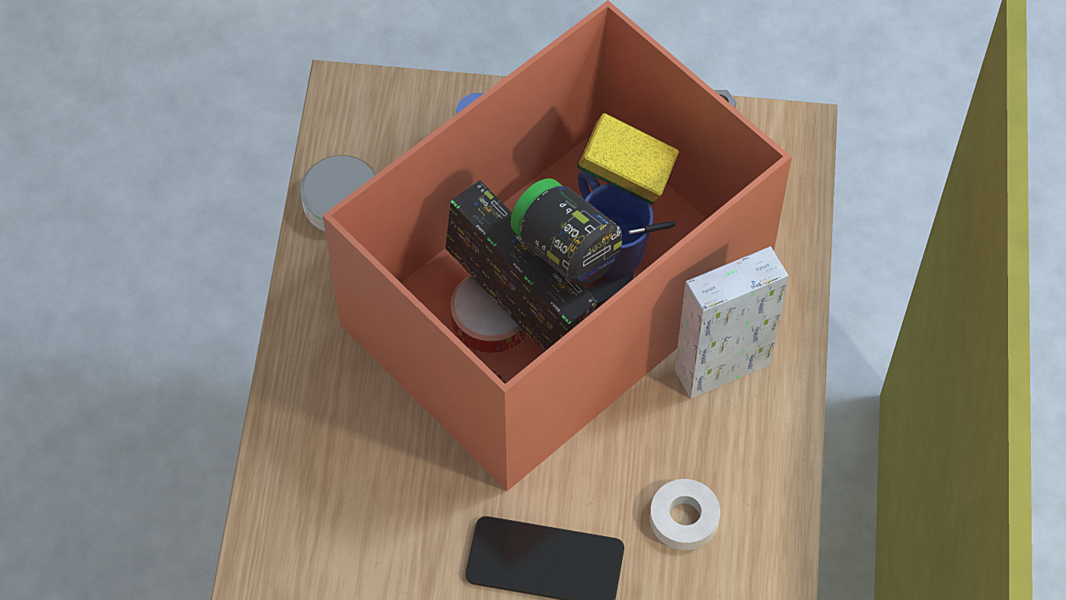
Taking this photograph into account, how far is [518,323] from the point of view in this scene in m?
2.226

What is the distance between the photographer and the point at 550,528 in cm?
214.9

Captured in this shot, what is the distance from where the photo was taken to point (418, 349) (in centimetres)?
211.2

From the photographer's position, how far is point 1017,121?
2134 millimetres

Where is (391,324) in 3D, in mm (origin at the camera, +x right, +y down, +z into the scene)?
(-139, 24, 2128)

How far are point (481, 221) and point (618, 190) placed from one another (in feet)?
0.528

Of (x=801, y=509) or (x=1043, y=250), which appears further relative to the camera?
(x=1043, y=250)

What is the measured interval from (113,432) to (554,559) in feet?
3.457

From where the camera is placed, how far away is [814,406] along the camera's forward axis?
2225 mm

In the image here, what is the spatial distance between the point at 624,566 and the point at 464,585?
6.29 inches

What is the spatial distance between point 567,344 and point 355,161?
427 millimetres

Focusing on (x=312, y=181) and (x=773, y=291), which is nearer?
(x=773, y=291)

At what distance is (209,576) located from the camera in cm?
289.0

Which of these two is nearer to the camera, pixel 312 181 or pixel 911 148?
pixel 312 181

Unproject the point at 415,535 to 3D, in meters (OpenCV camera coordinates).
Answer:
(-0.117, 0.235, 2.155)

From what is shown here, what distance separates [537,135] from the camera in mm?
2290

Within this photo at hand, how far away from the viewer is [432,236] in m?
2.272
